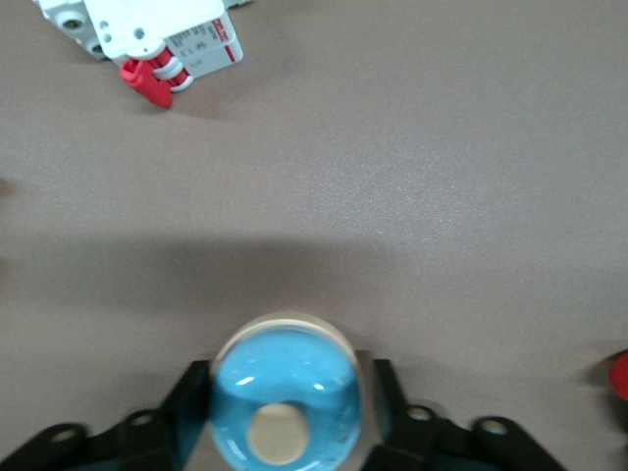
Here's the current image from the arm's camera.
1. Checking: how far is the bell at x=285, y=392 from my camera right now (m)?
0.130 metres.
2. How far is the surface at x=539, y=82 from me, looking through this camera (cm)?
16.2 centimetres.
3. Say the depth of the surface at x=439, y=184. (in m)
0.163 metres.
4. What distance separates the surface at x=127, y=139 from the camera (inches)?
6.4 inches.
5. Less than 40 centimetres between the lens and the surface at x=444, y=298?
Yes.
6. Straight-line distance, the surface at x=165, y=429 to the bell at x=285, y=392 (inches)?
1.6 inches.
